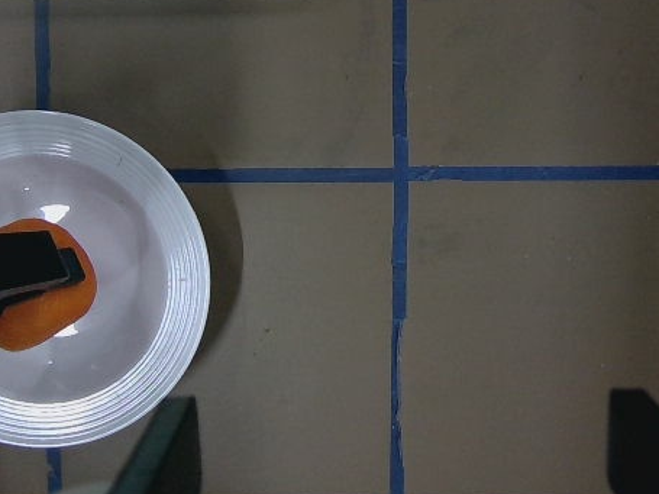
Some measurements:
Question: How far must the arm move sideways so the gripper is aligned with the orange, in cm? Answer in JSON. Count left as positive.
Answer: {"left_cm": 19.2}

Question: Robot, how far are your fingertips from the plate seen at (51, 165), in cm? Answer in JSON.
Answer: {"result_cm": 35.9}

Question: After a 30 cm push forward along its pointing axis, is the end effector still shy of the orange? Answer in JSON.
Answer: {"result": false}

